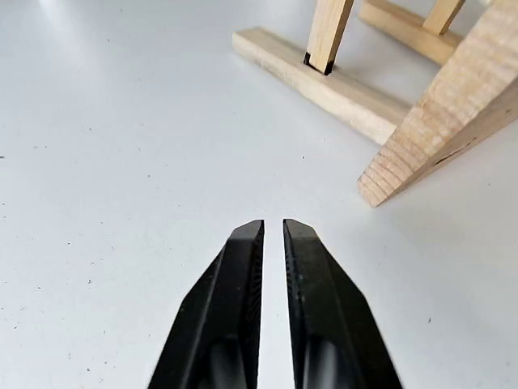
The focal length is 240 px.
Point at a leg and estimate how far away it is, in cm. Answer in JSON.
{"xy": [328, 24], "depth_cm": 19.8}
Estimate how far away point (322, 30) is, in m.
0.204
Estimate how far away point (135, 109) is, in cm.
21.8
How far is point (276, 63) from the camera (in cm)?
24.1
